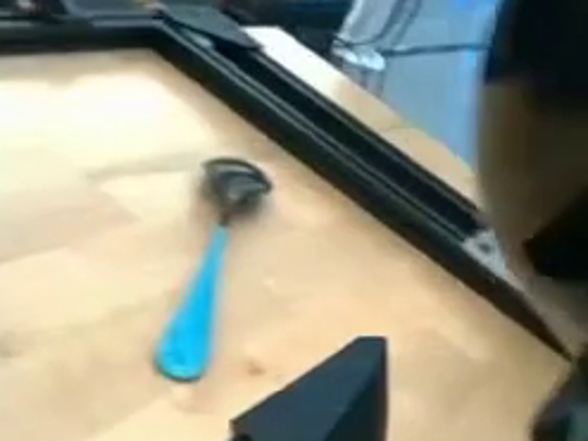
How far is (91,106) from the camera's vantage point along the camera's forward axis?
0.508 m

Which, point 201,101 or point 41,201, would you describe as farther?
point 201,101

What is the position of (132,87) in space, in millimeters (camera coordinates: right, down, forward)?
(-103, -87, 549)

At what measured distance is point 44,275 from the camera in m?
0.370

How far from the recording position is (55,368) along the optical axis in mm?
329

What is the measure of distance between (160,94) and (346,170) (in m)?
0.134

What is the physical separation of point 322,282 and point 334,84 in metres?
0.295

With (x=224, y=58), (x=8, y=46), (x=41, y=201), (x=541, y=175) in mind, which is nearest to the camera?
(x=541, y=175)

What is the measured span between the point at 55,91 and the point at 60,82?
0.013 metres

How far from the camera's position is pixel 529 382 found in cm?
43.6

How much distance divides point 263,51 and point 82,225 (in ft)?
0.889

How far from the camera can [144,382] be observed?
0.337 metres

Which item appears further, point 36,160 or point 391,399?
point 36,160

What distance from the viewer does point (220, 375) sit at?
1.165ft

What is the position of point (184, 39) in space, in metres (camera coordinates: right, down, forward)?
(-0.076, -0.132, 0.600)

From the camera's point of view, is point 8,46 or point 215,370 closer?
point 215,370

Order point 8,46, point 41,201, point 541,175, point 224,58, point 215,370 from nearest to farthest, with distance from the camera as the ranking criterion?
point 541,175 < point 215,370 < point 41,201 < point 8,46 < point 224,58

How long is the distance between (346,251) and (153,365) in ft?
0.545

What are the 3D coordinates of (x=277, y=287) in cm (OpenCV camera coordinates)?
(-0.7, 3.6, 42.4)

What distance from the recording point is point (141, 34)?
594 millimetres

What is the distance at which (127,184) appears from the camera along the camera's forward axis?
1.486 ft

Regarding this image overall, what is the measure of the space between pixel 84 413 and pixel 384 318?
0.588ft

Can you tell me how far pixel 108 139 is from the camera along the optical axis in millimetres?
485
